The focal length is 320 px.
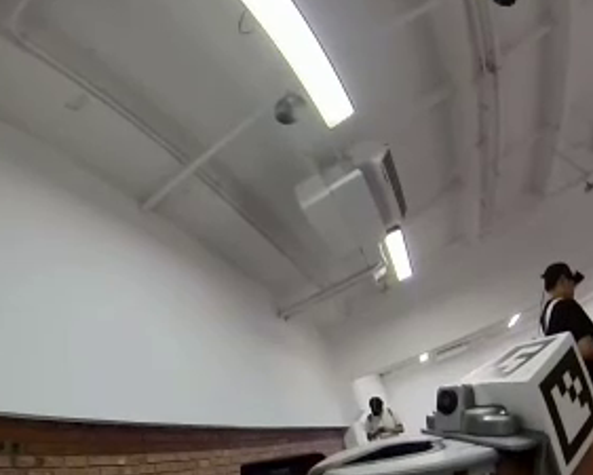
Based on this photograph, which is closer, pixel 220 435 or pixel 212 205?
pixel 220 435

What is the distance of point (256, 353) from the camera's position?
297.5 cm

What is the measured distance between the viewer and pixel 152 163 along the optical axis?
2.375m

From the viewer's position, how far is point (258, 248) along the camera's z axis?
11.571 ft

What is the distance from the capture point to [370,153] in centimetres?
266.6

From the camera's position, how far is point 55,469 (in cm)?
82.0

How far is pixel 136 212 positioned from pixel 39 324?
1.418 m

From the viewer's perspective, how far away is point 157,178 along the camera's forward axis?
8.147 feet

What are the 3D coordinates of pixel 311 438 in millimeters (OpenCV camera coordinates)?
(316, 2322, 3401)

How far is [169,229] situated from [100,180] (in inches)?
29.82

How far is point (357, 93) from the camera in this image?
2.874 m

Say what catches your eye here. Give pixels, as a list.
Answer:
- strip light (279,28)
- cap (558,273)

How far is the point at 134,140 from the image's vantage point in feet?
7.102

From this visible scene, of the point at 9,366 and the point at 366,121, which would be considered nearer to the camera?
the point at 9,366

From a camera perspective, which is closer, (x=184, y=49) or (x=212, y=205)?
(x=184, y=49)

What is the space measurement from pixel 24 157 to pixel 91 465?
1.884 meters

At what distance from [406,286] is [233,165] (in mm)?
3695

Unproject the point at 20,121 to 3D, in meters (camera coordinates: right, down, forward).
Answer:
(-1.672, -0.913, 1.619)
